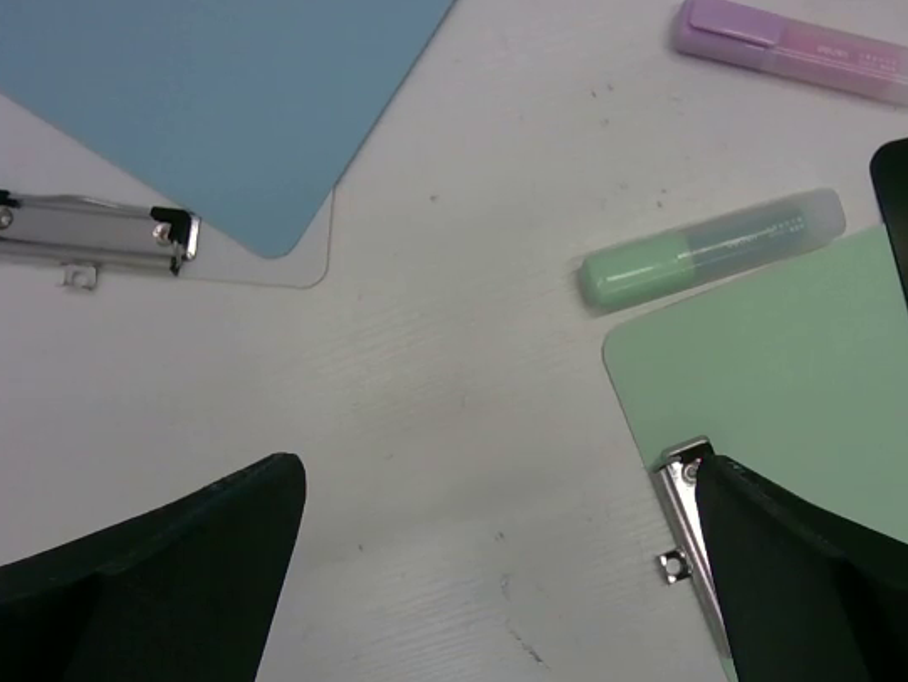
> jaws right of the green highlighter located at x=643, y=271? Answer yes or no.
No.
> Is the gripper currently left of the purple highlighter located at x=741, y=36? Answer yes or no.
Yes.
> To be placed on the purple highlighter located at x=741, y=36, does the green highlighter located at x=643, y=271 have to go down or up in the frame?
Up.
